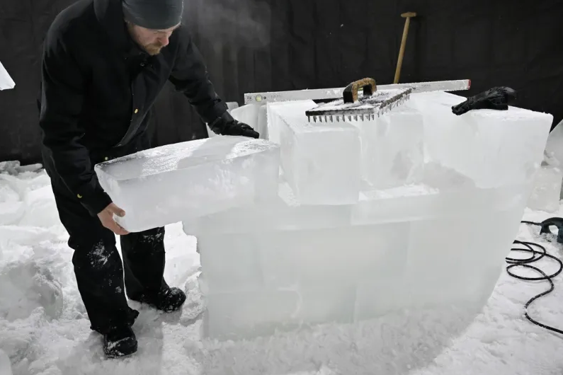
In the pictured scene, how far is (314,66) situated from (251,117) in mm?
1455

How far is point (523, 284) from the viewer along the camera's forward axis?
2368 mm

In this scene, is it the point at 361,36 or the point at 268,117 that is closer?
the point at 268,117

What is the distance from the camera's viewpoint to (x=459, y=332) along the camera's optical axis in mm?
1976

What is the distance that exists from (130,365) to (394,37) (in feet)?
11.3

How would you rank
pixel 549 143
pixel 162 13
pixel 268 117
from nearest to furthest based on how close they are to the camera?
pixel 162 13, pixel 268 117, pixel 549 143

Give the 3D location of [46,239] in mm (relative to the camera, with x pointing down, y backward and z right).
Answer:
(357, -2891, -1615)

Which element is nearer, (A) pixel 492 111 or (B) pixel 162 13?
(B) pixel 162 13

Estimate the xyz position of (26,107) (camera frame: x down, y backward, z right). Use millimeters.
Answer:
(-778, -4041, -2469)

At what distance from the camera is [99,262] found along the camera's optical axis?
1868 millimetres

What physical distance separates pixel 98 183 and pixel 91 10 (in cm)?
66

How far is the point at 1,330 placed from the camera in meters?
1.95

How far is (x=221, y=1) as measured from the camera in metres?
3.92

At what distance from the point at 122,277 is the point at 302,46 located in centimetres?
283

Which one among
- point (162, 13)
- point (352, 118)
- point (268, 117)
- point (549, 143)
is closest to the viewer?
point (162, 13)

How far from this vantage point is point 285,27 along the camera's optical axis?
3984 millimetres

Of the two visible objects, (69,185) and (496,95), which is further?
(496,95)

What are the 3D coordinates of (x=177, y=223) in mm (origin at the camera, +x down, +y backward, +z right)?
(286, -3377, -823)

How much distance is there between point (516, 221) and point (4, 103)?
4.29 metres

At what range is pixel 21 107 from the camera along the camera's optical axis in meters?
4.03

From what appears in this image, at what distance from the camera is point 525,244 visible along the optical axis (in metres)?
2.78

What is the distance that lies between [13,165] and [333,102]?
3480mm

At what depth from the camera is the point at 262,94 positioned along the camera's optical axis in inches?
120
